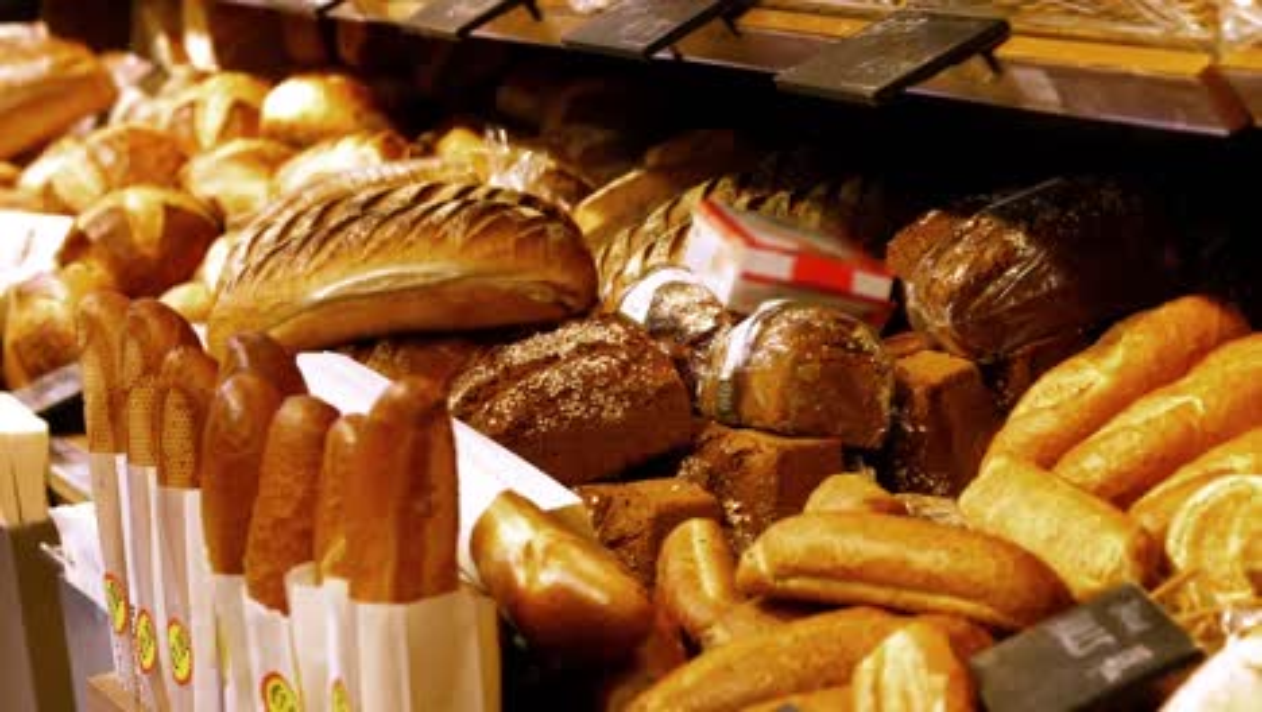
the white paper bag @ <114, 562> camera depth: 2.07 m
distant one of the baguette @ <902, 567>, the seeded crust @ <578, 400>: the seeded crust
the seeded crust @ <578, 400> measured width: 0.13 m
